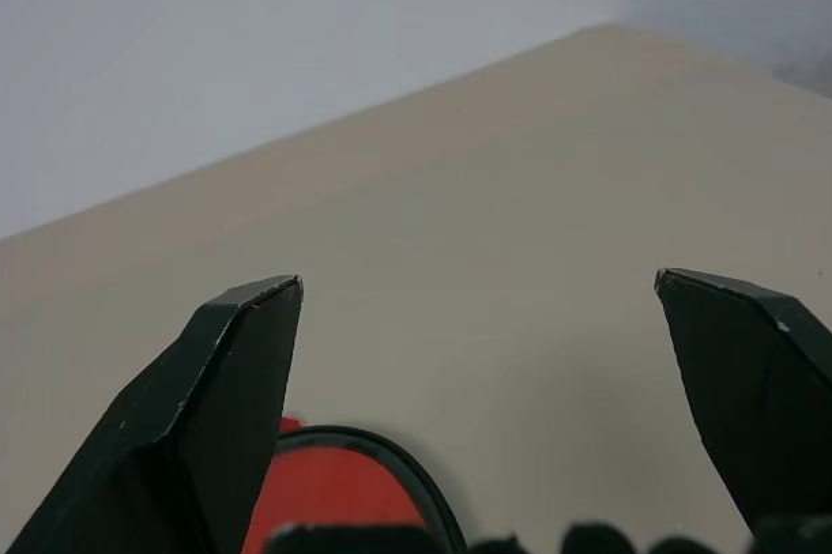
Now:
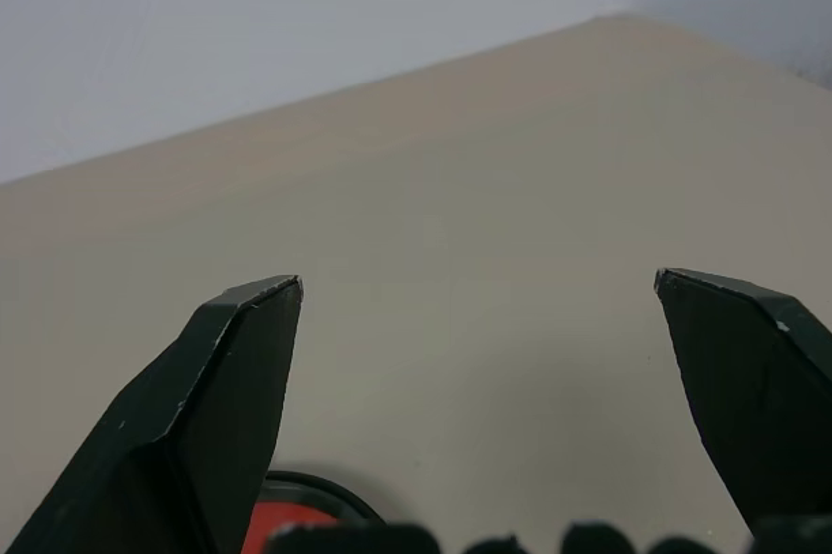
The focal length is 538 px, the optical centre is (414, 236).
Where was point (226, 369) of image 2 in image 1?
on the gripper
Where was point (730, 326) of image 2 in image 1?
on the gripper
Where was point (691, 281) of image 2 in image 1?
on the gripper
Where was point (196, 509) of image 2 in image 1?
on the gripper
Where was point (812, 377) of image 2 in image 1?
on the gripper
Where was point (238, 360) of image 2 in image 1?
on the gripper
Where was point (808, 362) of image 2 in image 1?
on the gripper
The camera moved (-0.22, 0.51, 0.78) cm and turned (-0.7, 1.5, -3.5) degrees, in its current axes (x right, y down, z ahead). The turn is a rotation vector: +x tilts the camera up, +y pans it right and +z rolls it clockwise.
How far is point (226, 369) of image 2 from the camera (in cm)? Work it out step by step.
In image 1: it moves with the camera, so can't triangulate
Depth ≈ 6.8 cm
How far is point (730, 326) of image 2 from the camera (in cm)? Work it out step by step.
In image 1: it moves with the camera, so can't triangulate
Depth ≈ 7.9 cm
